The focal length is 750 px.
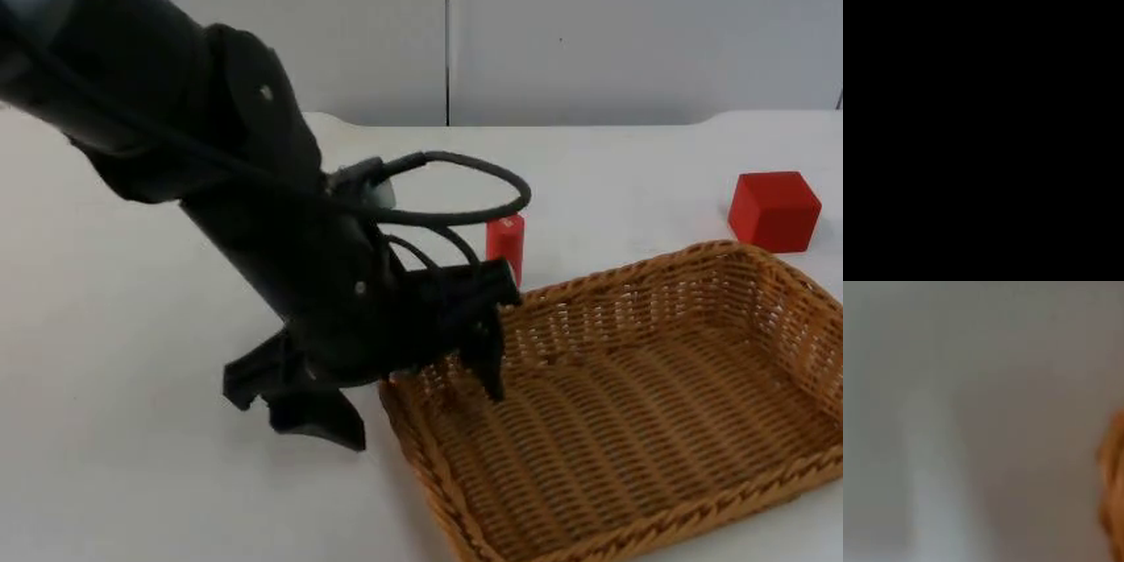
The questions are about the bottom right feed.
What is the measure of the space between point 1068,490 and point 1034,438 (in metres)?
0.014

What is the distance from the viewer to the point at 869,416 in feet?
0.459

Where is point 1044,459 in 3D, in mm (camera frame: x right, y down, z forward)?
(13, 8, 156)

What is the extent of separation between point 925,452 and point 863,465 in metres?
0.012

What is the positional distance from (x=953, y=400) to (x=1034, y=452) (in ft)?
0.070

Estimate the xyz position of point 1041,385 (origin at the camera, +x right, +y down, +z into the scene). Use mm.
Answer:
(12, -7, 152)

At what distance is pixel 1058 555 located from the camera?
0.162 m

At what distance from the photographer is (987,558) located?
0.156 metres

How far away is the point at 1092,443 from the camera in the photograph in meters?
0.160

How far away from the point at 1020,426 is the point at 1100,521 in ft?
0.095

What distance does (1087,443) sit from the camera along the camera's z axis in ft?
0.522

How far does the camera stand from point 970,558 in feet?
0.505

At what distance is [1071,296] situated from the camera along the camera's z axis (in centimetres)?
15.0

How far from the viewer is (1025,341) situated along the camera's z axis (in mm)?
148

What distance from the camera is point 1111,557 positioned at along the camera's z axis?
16.8cm

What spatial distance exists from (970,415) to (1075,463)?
2.7 centimetres

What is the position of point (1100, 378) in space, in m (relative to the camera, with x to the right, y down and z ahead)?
(0.024, -0.009, 0.156)
